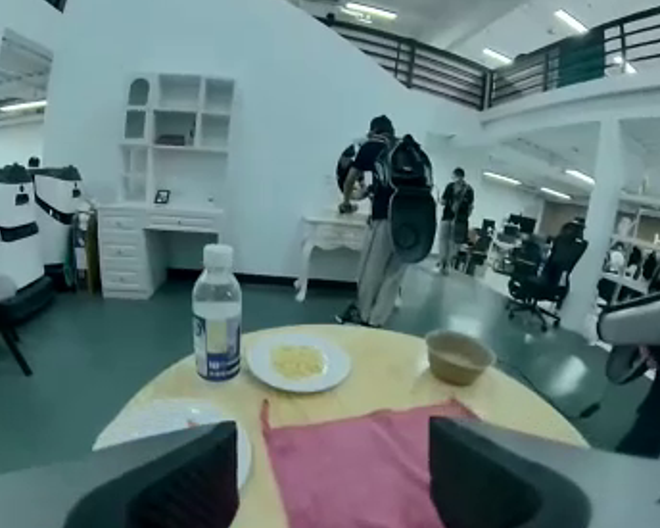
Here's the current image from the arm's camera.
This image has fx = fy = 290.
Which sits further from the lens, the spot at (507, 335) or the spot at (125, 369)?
the spot at (507, 335)
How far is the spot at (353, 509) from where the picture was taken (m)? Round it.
about 0.2 meters
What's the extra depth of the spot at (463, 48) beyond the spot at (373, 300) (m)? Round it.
about 2.6 meters
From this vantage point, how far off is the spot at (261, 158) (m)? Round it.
about 2.6 meters
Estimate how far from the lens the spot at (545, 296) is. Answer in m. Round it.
about 2.8 meters
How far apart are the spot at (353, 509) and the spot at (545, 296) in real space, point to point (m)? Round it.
about 3.5 meters
